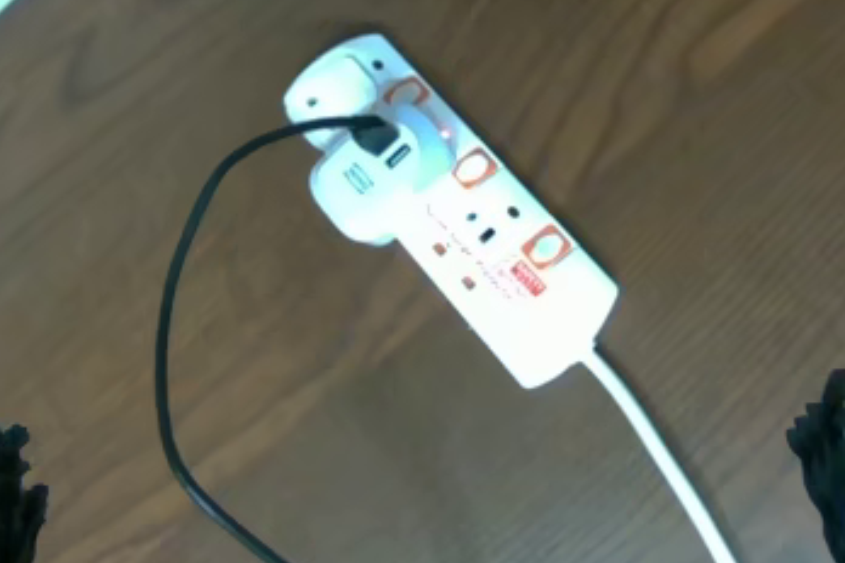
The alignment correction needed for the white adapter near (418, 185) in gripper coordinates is 1 cm right and 9 cm down.
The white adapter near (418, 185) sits 38 cm from the camera.
